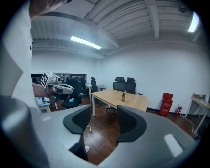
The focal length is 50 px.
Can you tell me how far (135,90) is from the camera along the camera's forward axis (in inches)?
66.27

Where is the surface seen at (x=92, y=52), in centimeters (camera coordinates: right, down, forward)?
(-62.0, -150.1, 219.0)

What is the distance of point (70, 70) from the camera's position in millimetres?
2217

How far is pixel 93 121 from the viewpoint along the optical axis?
3.233ft

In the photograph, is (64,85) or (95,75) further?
(95,75)

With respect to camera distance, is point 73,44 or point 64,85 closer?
point 64,85

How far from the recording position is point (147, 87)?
53.63 inches

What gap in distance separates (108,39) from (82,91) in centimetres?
236.8

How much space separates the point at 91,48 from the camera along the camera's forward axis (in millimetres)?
2282

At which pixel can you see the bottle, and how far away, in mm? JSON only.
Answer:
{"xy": [123, 96], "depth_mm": 757}

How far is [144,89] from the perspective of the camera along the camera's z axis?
144.6 centimetres

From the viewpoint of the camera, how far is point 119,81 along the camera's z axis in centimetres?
166.4

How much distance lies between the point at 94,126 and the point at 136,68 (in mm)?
2133

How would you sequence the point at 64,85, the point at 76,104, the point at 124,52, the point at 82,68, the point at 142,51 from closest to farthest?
the point at 64,85 → the point at 76,104 → the point at 142,51 → the point at 124,52 → the point at 82,68

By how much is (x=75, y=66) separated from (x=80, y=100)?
2.029 metres

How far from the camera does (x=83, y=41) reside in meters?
1.159

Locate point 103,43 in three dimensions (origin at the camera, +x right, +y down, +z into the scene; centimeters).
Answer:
(-9.2, -181.8, 190.2)

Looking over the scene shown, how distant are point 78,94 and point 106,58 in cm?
231.9
